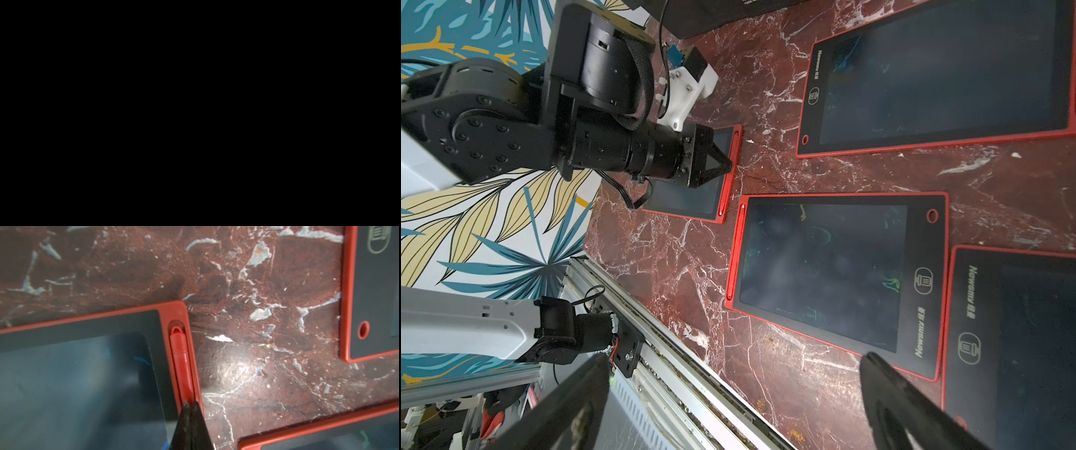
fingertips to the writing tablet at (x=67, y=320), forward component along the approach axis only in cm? 1
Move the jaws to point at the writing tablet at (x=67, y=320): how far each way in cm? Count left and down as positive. (+7, -5)
